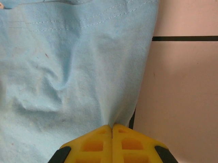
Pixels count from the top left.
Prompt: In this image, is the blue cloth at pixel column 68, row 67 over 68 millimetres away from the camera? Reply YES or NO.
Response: YES.

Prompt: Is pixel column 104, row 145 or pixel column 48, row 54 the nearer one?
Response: Pixel column 104, row 145.

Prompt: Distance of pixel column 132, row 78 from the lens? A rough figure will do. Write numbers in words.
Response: One hundred three millimetres.

